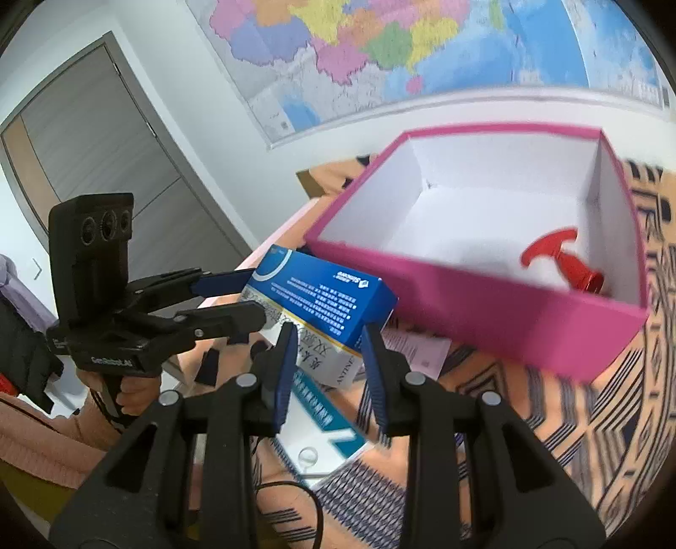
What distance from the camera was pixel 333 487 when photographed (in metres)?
0.159

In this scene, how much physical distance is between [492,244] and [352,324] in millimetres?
225

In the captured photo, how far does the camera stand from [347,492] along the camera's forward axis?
15.1 cm

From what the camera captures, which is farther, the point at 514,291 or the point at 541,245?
the point at 541,245

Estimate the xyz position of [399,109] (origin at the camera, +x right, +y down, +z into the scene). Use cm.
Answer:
(11.8, -26.4, 36.7)

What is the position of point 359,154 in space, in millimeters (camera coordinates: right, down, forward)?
(63, -237, 508)

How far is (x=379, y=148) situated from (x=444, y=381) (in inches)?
16.70

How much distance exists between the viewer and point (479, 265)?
248mm

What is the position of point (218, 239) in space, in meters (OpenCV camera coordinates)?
(-0.606, -0.153, 1.330)

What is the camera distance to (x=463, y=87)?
266mm

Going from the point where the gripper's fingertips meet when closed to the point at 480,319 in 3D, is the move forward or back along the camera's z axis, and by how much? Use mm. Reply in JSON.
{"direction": "forward", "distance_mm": 28}

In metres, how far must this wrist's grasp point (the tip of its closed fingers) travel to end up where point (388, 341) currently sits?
0.112

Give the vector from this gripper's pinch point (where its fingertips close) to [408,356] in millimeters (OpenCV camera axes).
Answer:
(67, 40, 80)

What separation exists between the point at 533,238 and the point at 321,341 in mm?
262

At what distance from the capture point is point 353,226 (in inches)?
11.78

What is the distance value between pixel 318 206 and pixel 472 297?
0.453 m

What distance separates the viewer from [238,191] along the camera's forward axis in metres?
1.101

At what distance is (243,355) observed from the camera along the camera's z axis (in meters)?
0.320

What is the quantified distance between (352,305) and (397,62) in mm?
384

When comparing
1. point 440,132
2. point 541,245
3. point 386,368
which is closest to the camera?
point 386,368

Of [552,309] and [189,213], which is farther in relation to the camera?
[189,213]

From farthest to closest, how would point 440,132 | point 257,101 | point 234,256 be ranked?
point 234,256 → point 257,101 → point 440,132

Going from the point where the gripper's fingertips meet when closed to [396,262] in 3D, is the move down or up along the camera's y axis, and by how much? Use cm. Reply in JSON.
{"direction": "up", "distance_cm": 4.0}

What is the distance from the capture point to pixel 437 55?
0.822 feet

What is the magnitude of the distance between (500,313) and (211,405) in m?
0.160

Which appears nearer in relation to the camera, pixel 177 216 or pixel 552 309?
pixel 552 309

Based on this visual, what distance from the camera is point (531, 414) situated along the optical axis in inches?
5.04
